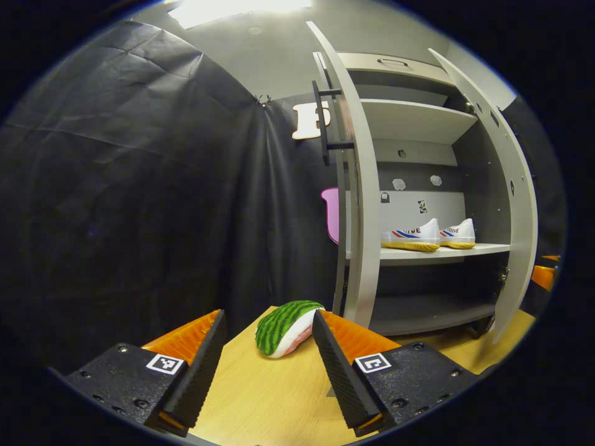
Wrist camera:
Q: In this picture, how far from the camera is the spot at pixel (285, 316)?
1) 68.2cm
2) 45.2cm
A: 2
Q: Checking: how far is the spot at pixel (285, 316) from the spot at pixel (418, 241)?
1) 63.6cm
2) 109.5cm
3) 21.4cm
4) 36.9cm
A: 4
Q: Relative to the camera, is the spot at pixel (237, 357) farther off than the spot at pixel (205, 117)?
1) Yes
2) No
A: 2
